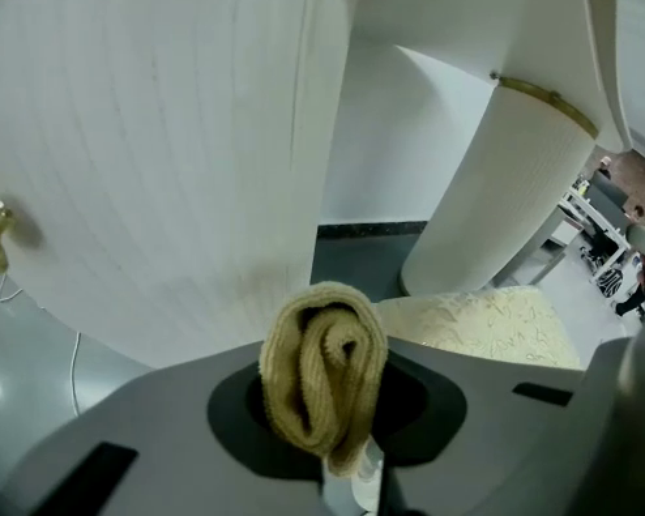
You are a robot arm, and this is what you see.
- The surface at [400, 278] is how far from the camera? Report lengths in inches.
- 29.3 in
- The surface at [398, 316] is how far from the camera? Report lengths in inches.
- 8.3 in
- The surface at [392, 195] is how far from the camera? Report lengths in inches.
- 28.9 in
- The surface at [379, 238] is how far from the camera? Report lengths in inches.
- 34.9 in
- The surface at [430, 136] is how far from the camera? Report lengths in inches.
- 21.7 in
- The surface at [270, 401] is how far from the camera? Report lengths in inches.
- 2.8 in
